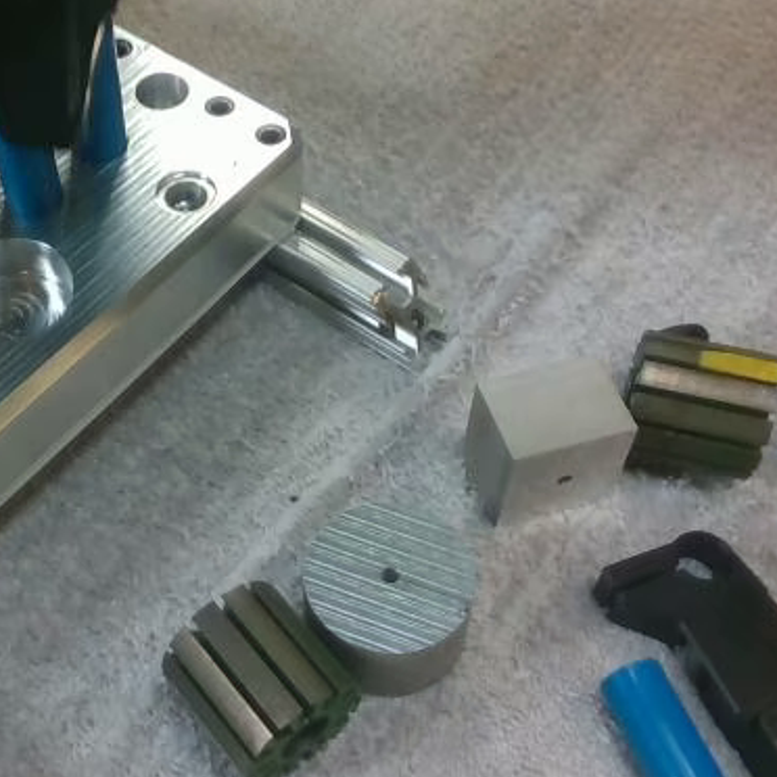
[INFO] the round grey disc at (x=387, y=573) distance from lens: 350 mm.
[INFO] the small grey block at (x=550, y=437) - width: 50 mm.
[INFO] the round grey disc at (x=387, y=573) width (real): 45 mm.
